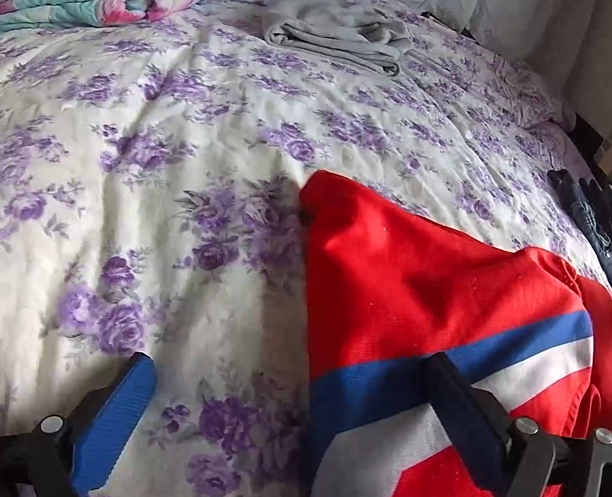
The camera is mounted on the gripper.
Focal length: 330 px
[request] Between the surface at x=441, y=480 and the grey folded garment located at x=338, y=34, which is nearer the lens?
[reply] the surface at x=441, y=480
[request] What's the distance from my viewpoint to the surface at x=206, y=493 in cm?
[reply] 7.6 cm
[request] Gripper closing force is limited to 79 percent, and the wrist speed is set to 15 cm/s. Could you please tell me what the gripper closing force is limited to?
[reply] The gripper closing force is limited to 79 percent.
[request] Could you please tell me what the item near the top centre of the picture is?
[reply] A folded grey cloth or garment
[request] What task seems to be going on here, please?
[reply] Handling or folding clothes on a bed
[request] is the surface at x=200, y=336 further away than 18 cm from cam
Write 1 for yes and 0 for no.
[reply] 0
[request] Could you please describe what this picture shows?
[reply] A gripper with blue-padded fingers is at a red garment with blue and white stripes on a bed with a purple floral sheet, with other fabric items lying further back.
[request] Please tell me the depth of the surface at x=372, y=66 as seen from the camera. (in cm)
[reply] 44.3 cm
